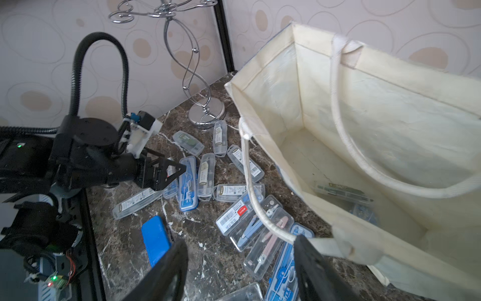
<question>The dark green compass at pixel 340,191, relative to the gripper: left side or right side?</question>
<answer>Aligning the TCP with the dark green compass at pixel 340,191 requires a shift to the right.</answer>
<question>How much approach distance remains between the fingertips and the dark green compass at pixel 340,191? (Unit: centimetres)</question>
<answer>The forward offset of the dark green compass at pixel 340,191 from the gripper's fingertips along the tool axis is 24.4 centimetres.</answer>
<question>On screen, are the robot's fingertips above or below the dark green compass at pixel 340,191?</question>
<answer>In the shot, the robot's fingertips are below the dark green compass at pixel 340,191.</answer>
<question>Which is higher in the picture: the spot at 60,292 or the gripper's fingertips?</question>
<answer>In the picture, the gripper's fingertips appear higher than the spot at 60,292.</answer>
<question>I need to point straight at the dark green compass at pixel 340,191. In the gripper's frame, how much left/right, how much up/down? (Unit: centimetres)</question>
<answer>To center the dark green compass at pixel 340,191 on the tool axis, the gripper moves 23.0 centimetres right and 16.5 centimetres down.</answer>
